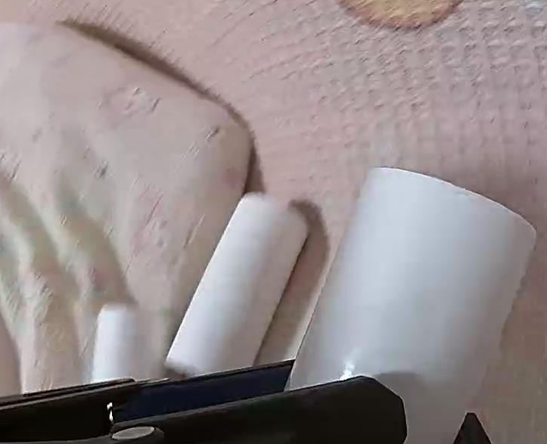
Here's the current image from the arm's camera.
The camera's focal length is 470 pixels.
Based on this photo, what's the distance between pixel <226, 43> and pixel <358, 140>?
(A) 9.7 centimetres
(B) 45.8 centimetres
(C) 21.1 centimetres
(A)

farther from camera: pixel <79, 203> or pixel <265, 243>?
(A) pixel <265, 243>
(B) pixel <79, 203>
(B)

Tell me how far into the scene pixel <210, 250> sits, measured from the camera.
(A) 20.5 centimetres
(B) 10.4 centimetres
(A)

